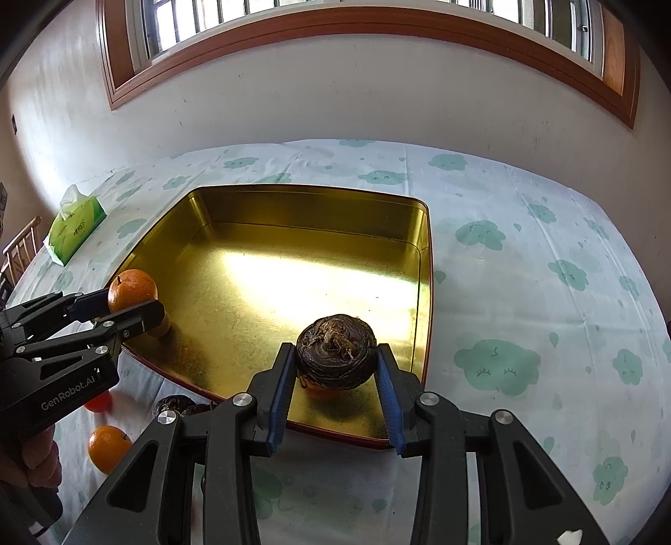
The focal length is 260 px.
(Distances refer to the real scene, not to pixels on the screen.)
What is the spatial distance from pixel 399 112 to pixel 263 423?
0.565m

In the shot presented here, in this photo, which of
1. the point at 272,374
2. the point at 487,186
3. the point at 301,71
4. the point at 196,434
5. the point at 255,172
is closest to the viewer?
the point at 196,434

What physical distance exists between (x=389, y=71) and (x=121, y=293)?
21.77 inches

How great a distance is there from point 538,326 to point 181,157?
66.8cm

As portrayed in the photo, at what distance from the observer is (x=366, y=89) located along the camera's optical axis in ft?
1.363

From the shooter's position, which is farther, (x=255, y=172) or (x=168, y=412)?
(x=255, y=172)

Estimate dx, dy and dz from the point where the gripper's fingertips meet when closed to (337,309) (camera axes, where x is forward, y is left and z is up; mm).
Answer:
(59, -1, 18)

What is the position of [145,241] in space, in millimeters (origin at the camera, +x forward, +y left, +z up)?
(186, 172, 39)

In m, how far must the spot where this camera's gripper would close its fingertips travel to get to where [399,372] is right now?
0.044

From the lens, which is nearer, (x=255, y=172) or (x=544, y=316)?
(x=544, y=316)

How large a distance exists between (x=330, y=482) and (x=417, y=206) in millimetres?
200

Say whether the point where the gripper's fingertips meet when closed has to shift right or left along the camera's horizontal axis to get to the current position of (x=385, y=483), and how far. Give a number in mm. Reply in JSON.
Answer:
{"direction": "right", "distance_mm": 27}

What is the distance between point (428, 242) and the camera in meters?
0.157

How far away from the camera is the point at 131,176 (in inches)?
17.91

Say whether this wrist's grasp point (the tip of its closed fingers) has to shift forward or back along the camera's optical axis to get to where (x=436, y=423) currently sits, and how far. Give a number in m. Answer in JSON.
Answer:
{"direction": "back", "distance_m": 0.066}

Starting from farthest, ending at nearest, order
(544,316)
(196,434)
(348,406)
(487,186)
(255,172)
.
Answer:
(255,172)
(487,186)
(544,316)
(348,406)
(196,434)

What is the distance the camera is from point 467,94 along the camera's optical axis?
0.363 metres

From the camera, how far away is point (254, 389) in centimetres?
8.2

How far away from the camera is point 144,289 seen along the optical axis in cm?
14.1

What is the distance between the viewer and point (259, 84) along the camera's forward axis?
0.439 meters

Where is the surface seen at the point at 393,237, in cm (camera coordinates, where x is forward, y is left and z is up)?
(22.4, -5.3, 4.2)

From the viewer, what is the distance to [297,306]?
0.191 metres

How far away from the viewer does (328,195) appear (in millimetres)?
211

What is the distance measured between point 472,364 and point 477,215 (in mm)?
185

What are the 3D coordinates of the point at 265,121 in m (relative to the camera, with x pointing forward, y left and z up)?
(0.509, 0.164, 0.387)

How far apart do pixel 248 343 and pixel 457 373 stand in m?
0.144

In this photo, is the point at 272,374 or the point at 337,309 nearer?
the point at 272,374
